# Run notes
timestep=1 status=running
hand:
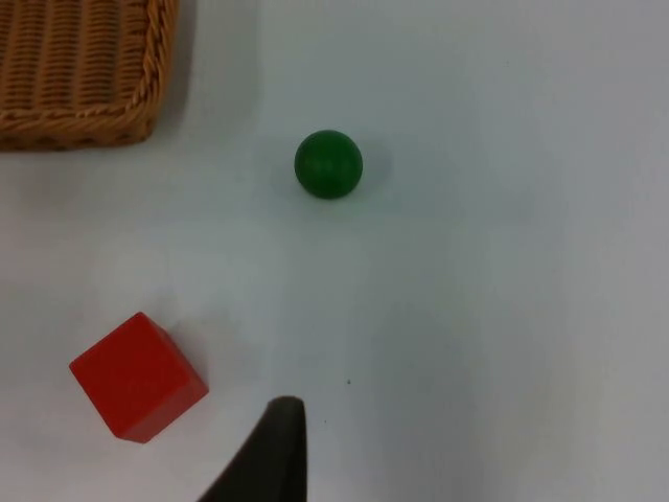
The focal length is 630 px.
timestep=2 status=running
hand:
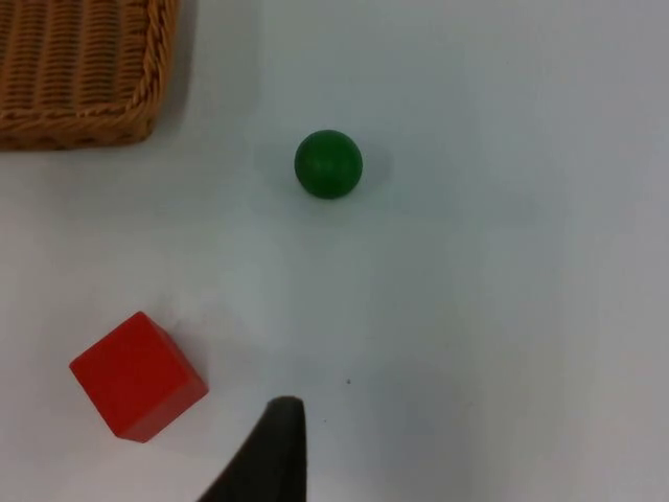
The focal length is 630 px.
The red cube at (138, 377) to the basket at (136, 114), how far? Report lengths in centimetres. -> 15.2
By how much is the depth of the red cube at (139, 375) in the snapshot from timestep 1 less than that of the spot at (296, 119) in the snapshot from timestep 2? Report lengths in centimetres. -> 10.9
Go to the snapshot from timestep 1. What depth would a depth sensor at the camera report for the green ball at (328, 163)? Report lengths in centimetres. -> 39.6
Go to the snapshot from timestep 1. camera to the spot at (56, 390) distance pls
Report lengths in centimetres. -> 38.7
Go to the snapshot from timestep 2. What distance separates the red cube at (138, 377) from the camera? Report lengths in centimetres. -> 34.1
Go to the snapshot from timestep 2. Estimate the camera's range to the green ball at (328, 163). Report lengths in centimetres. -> 39.6
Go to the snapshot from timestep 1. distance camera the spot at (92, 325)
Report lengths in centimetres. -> 40.0
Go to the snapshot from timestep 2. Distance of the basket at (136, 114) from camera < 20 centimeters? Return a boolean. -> False
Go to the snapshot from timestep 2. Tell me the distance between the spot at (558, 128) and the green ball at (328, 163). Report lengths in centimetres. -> 16.8
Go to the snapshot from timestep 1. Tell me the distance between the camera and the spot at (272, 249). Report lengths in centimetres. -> 41.6
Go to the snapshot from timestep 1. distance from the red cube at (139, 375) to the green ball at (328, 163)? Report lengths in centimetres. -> 16.8
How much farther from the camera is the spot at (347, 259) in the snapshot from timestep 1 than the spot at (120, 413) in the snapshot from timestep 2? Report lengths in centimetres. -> 7.8
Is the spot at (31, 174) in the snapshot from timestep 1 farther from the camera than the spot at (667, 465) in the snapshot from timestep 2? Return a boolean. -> True
